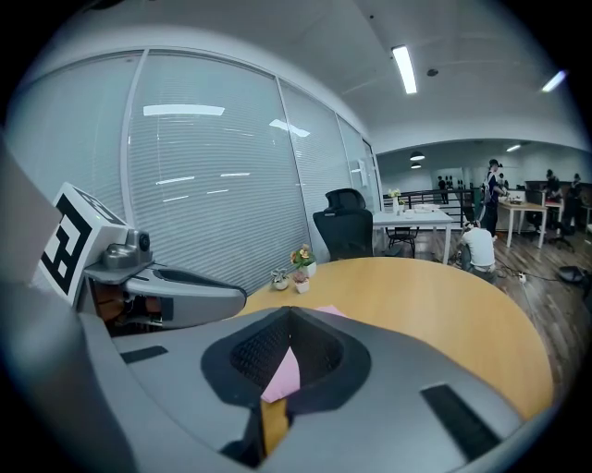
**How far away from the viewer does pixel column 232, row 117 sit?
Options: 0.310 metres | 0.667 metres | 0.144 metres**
0.667 metres

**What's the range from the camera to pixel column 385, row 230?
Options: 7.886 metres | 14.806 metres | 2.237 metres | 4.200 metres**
2.237 metres

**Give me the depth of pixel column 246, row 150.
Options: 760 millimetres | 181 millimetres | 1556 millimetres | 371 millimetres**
760 millimetres

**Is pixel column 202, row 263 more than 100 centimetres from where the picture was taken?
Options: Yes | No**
No

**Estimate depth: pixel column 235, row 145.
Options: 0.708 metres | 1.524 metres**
0.708 metres

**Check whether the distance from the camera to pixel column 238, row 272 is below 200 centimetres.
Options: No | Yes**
Yes

